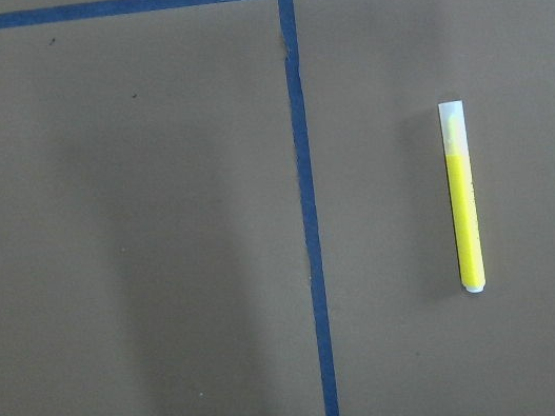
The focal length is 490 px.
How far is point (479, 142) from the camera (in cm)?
33.7
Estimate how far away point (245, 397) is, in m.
0.354
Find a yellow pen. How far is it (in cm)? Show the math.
Position in the image: (462, 197)
Edge pixels: (450, 102), (474, 292)
Apparent span = sqrt((474 - 450)**2 + (292 - 102)**2) = 192 px
Real span ~ 13.4 cm
Depth = focal length * real span / apparent span = 490 * 13.4 / 192 = 34.2 cm
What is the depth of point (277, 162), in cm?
33.7
